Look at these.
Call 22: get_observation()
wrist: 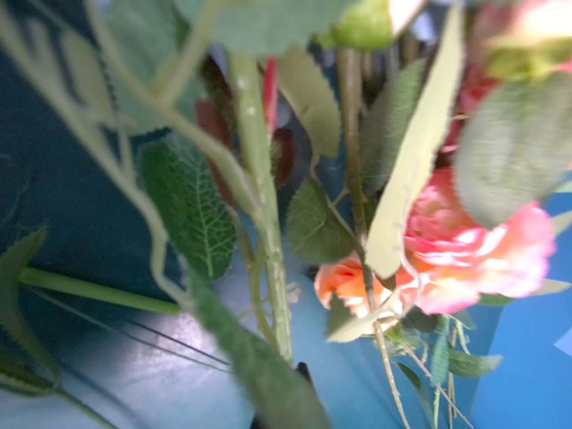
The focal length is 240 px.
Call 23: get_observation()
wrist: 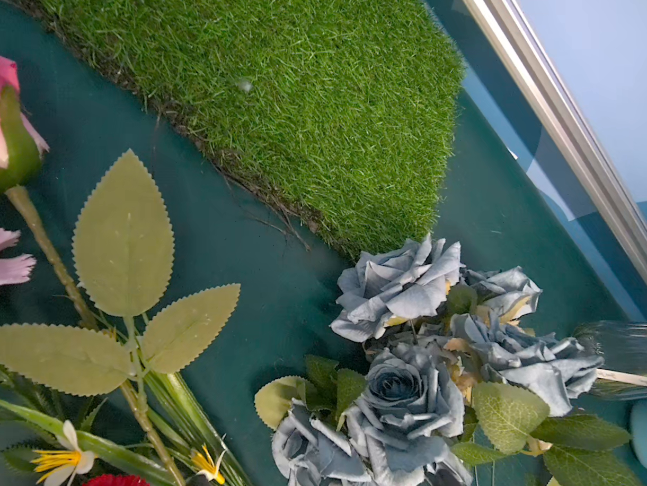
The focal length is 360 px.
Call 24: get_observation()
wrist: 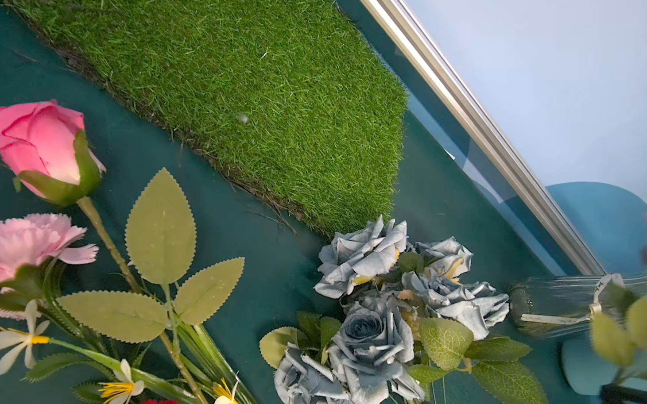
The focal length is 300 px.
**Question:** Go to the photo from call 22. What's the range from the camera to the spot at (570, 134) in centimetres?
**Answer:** 7.8

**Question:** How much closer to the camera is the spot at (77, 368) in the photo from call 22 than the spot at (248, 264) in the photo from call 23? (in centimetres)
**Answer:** 15.2

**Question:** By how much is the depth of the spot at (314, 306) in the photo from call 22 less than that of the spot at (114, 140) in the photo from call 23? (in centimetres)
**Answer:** 5.5

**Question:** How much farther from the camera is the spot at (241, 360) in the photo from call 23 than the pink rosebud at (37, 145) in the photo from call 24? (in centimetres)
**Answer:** 5.3

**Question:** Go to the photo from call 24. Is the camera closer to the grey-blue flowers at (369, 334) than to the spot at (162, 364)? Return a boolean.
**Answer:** False

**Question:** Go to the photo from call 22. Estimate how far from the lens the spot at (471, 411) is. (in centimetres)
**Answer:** 46.5

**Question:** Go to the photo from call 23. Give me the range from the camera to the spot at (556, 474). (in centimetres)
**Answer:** 18.5

